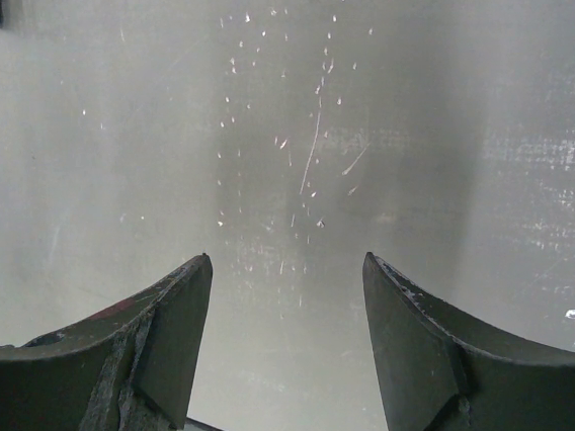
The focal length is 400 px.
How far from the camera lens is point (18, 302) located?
0.311m

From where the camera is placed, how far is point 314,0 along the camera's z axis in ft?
0.555

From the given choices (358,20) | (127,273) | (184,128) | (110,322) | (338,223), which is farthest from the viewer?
(127,273)

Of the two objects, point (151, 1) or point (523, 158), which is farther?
point (151, 1)

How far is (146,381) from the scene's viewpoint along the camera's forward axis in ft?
0.280

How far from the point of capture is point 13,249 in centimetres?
30.0

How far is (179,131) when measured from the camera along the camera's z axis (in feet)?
0.701

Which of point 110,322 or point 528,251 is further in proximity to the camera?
point 528,251

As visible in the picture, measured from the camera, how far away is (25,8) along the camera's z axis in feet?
0.793

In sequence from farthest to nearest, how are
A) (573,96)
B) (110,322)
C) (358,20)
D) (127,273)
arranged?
(127,273) > (358,20) > (573,96) > (110,322)

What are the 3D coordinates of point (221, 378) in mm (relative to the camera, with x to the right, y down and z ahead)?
(-40, 98, 239)

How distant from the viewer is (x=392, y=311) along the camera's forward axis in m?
0.107

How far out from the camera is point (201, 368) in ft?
0.801

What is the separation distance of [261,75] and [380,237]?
0.094m

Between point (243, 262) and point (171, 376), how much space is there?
113 millimetres

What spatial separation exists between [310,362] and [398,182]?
0.106 metres

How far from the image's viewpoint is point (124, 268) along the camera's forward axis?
25.4cm

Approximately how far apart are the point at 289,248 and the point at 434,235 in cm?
7.1

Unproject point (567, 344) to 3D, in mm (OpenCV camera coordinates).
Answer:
(113, 52, 156)

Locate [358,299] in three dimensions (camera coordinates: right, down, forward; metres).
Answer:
(0.034, 0.041, 0.191)

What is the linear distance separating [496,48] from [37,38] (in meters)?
0.256

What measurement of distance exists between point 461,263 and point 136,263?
0.613 feet

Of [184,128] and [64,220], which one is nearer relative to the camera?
[184,128]
